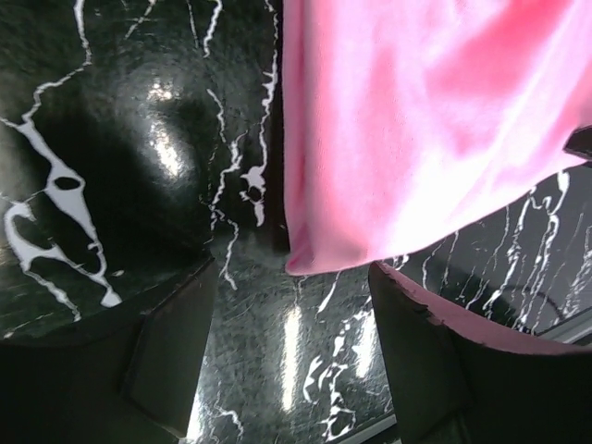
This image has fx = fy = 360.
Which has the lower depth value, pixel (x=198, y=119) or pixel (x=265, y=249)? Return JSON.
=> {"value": "pixel (x=198, y=119)"}
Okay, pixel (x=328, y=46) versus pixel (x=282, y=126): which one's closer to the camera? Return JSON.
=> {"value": "pixel (x=328, y=46)"}
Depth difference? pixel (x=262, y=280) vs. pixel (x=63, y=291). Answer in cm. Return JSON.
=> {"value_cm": 4.3}
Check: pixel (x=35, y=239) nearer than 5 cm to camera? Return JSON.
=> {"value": false}
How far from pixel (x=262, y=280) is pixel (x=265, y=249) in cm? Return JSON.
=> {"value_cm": 1.6}
